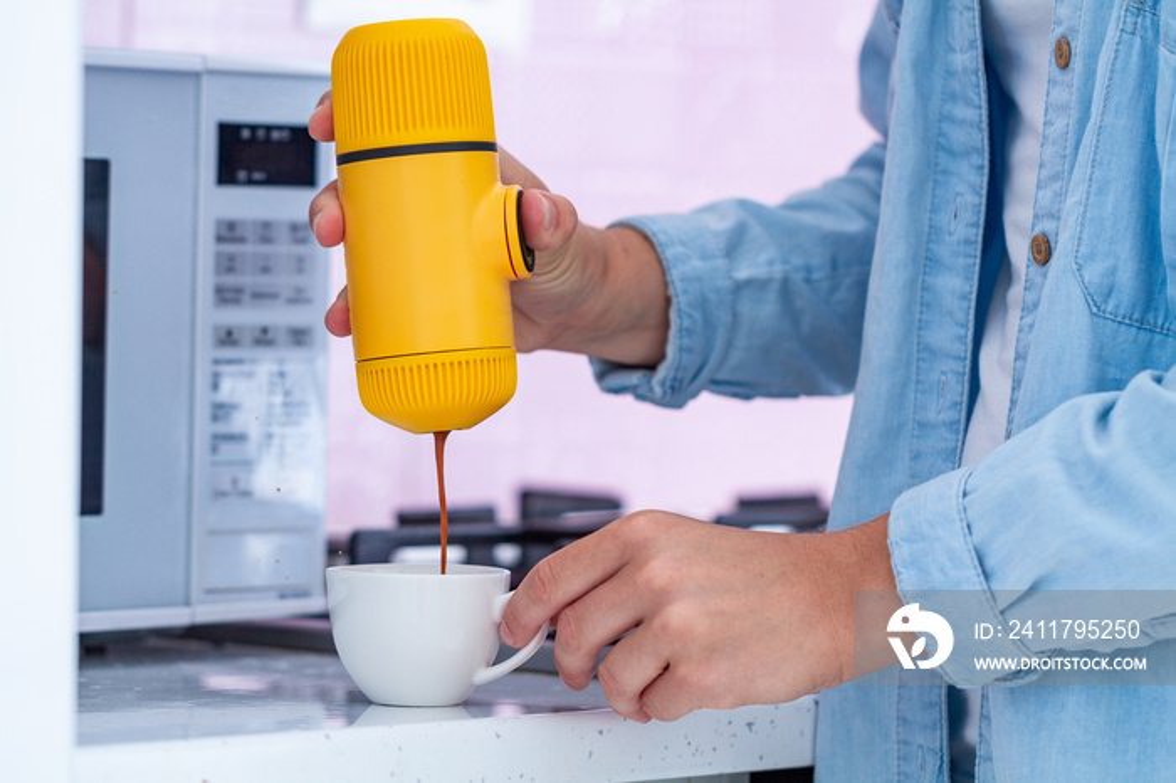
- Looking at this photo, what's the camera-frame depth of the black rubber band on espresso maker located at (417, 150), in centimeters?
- I'd estimate 70.6 centimeters.
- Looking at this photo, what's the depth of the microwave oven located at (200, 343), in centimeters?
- I'd estimate 91.0 centimeters.
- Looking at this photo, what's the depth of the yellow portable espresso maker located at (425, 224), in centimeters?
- I'd estimate 70.7 centimeters.
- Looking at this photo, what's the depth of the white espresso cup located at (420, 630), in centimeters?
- I'd estimate 68.9 centimeters.
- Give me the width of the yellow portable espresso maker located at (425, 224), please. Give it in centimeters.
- Around 6.5 centimeters, I'd say.
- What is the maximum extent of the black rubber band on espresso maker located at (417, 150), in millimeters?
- 61 millimeters end to end.
